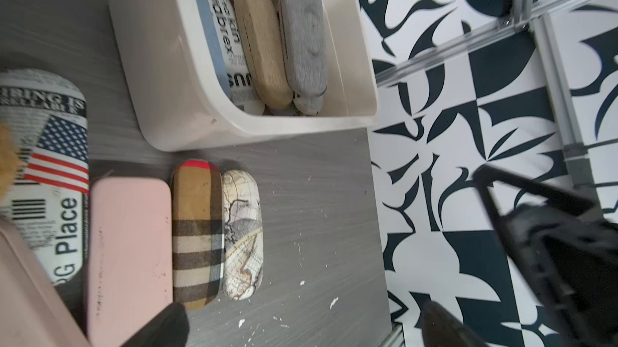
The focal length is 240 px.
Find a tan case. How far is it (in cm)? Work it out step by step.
Position in the image: (262, 45)
Edges: (242, 46), (281, 37)
Apparent size = √((281 − 242)² + (46 − 37)²) = 40 px
Real size ≈ 4.8 cm
Depth = focal length × real size ÷ apparent size = 240 × 4.8 ÷ 40 = 28.8 cm
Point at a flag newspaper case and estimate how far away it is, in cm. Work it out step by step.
Position in the image: (52, 166)
Edges: (33, 69), (54, 284)
Apparent size = √((54 − 33)² + (284 − 69)²) = 216 px
Real size ≈ 16.1 cm
Depth = focal length × real size ÷ apparent size = 240 × 16.1 ÷ 216 = 17.9 cm
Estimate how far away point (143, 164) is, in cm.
27.5
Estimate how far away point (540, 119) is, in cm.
59.3
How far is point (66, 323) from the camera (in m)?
0.17
